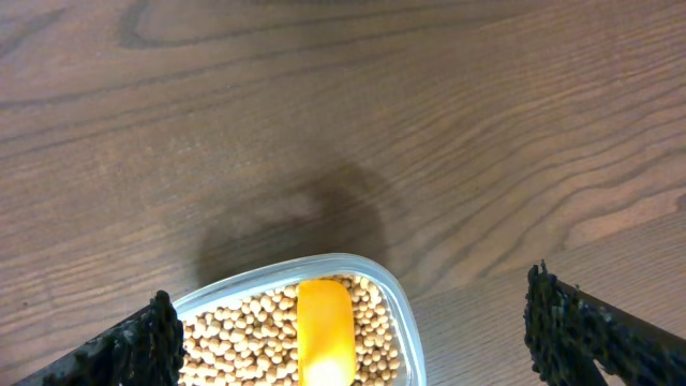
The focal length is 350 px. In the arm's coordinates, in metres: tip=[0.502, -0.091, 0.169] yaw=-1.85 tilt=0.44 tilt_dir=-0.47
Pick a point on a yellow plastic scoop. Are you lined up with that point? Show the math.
Yellow plastic scoop: at (327, 357)
Spot straight below the gripper: (323, 249)
Gap right in the picture ~ 0.001 m
Gap up in the picture ~ -0.053 m
Picture right, in the arm's axes = (cos(yaw), sin(yaw)) = (cos(-1.85), sin(-1.85)) = (-0.276, -0.961)
Picture up, in the arm's axes = (-sin(yaw), cos(yaw)) = (0.961, -0.276)
Move = gap right * picture right + gap up * picture up = 0.001 * (-0.276, -0.961) + (-0.053) * (0.961, -0.276) = (-0.051, 0.014) m
Target = tip + move = (0.502, -0.091) + (-0.051, 0.014) = (0.451, -0.077) m
Length of the move = sqrt((-0.051)**2 + 0.014**2) = 0.053 m
Lined up (within 0.02 m)? 0.053 >= 0.02, so no
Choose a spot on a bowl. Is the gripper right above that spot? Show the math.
Bowl: at (284, 273)
Spot straight below the gripper: (323, 249)
Gap right in the picture ~ -0.023 m
Gap up in the picture ~ -0.014 m
Picture right, in the arm's axes = (cos(yaw), sin(yaw)) = (cos(-1.85), sin(-1.85)) = (-0.276, -0.961)
Picture up, in the arm's axes = (-sin(yaw), cos(yaw)) = (0.961, -0.276)
Move = gap right * picture right + gap up * picture up = -0.023 * (-0.276, -0.961) + (-0.014) * (0.961, -0.276) = (-0.007, 0.026) m
Target = tip + move = (0.502, -0.091) + (-0.007, 0.026) = (0.495, -0.065) m
Length of the move = sqrt((-0.007)**2 + 0.026**2) = 0.027 m
Lined up (within 0.02 m)? 0.027 >= 0.02, so no
